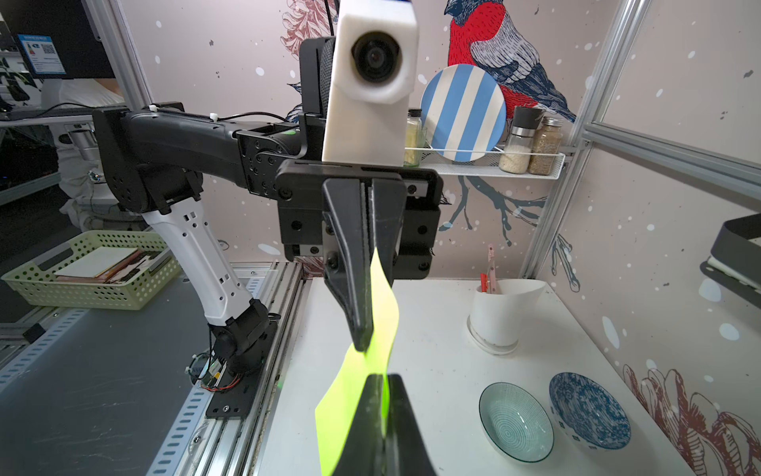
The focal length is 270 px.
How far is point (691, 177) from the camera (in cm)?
46.8
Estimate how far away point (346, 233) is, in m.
0.123
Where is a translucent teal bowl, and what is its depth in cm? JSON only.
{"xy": [516, 423], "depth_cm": 45.7}
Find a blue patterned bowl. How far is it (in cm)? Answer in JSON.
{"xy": [590, 417], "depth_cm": 48.3}
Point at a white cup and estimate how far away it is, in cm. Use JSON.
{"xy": [498, 316], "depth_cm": 54.5}
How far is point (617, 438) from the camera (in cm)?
43.4
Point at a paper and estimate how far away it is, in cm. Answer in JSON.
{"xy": [373, 359], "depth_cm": 9.6}
